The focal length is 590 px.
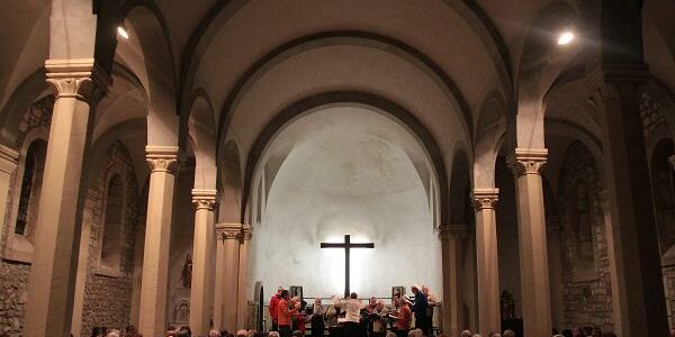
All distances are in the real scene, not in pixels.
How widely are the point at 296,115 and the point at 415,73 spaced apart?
14.2 feet

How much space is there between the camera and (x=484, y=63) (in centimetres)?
1224

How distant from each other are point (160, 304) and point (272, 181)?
46.6 ft

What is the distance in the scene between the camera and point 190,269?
2061 centimetres

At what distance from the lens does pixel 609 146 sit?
21.7ft

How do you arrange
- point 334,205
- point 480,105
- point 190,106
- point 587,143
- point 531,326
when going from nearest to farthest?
point 531,326 < point 190,106 < point 480,105 < point 587,143 < point 334,205

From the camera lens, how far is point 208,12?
10.8 meters

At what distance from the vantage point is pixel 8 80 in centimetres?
1060

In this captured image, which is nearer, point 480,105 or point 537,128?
point 537,128

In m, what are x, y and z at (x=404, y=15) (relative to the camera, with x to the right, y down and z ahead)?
(1.47, -3.37, 12.98)

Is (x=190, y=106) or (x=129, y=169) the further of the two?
(x=129, y=169)

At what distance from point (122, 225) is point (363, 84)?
28.4ft

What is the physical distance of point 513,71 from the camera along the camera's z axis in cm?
1049

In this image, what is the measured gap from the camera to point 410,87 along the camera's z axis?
1650cm

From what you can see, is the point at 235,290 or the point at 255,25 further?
the point at 235,290

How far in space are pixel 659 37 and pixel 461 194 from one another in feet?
27.6

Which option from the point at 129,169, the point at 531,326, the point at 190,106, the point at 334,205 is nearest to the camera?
the point at 531,326

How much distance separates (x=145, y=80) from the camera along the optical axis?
1090 centimetres

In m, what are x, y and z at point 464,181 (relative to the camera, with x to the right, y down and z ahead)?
(3.76, 0.38, 17.53)

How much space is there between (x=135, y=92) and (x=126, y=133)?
218 centimetres

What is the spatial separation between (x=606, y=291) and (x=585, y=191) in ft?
10.3

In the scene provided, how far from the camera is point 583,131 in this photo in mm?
15984

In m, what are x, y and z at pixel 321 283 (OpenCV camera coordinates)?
(-0.75, 5.31, 27.19)
